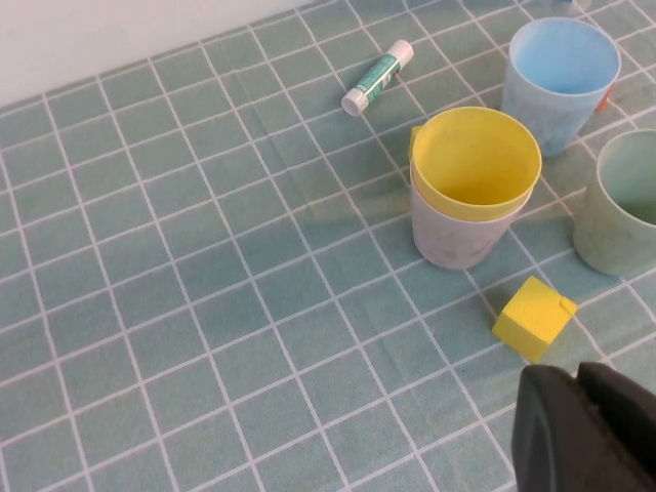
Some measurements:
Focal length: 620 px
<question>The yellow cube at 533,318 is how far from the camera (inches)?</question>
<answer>15.5 in</answer>
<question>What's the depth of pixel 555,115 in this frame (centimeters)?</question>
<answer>44.4 cm</answer>
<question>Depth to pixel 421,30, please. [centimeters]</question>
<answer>57.4 cm</answer>
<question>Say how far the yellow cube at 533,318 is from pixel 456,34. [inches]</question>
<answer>11.7 in</answer>
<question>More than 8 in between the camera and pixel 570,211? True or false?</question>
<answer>True</answer>
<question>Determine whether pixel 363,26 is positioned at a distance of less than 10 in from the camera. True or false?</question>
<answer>False</answer>
